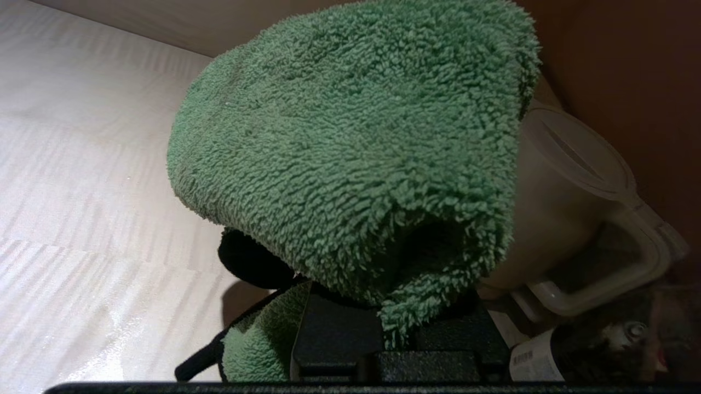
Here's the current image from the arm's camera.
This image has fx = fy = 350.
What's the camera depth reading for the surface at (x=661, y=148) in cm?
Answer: 32.2 cm
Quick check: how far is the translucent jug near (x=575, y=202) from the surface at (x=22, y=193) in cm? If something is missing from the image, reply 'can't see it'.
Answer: 46.1 cm
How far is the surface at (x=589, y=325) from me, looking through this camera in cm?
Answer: 27.7 cm
